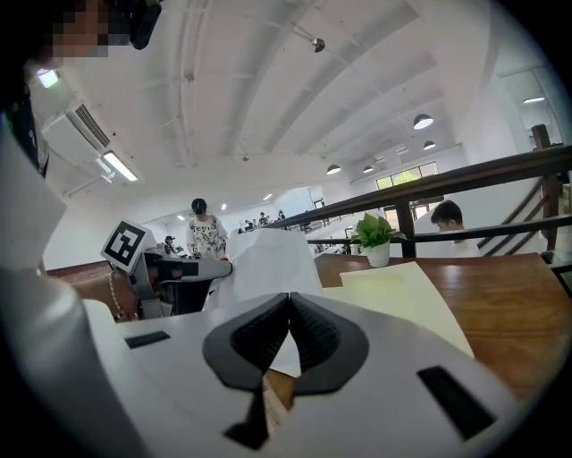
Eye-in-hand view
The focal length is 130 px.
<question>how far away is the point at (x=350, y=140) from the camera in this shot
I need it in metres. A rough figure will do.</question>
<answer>4.11</answer>
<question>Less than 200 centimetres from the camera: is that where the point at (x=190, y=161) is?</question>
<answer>No</answer>
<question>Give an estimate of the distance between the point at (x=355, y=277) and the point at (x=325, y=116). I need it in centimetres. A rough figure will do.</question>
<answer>422</answer>
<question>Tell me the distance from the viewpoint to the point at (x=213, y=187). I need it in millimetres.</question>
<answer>3560</answer>
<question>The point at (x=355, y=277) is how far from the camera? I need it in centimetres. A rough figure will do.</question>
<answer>38</answer>
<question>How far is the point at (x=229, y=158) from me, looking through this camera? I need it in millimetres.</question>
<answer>3671</answer>
